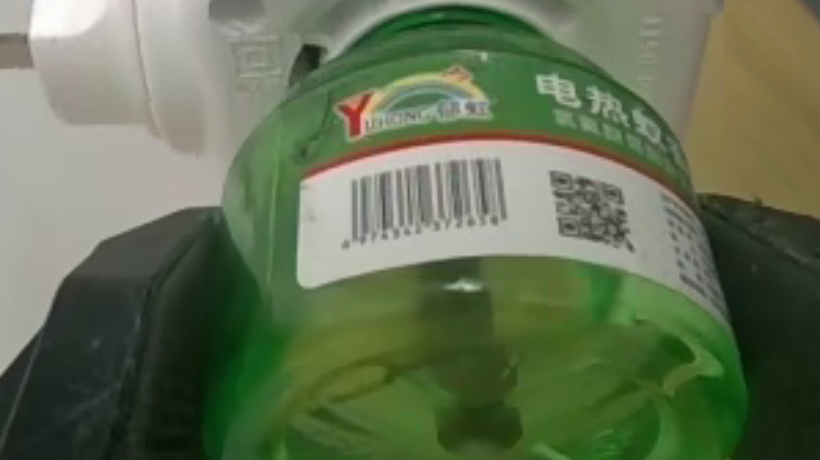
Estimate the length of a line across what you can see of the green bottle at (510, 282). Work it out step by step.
Actual span ≈ 3.5 cm
Edge pixels: (240, 282), (716, 282)
Span in the image = 716 - 240 = 476 px
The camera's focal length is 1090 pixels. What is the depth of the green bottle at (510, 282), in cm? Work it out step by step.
Distance from the camera = focal length · actual span / span in the image = 1090 · 3.5 / 476 = 8.0 cm
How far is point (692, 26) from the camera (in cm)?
11.0
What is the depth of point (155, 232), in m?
0.087
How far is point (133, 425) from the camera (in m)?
0.066
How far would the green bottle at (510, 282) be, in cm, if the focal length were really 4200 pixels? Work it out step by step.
Distance from the camera = focal length · actual span / span in the image = 4200 · 3.5 / 476 = 30.9 cm
